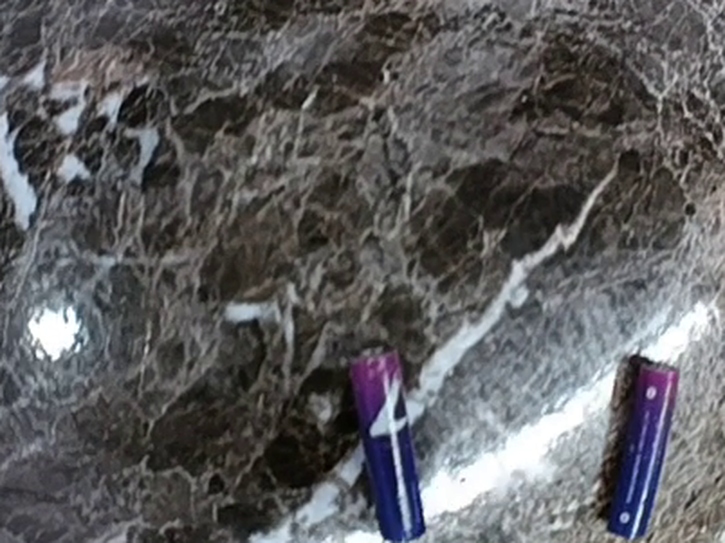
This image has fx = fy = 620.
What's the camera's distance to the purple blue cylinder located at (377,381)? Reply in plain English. The distance between the lens and the purple blue cylinder located at (377,381) is 0.121 m.
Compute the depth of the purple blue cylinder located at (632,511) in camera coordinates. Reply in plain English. The estimated depth of the purple blue cylinder located at (632,511) from the camera is 0.126 m.
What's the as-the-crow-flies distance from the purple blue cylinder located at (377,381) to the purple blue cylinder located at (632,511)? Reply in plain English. Going straight from the purple blue cylinder located at (377,381) to the purple blue cylinder located at (632,511) covers 0.071 m.
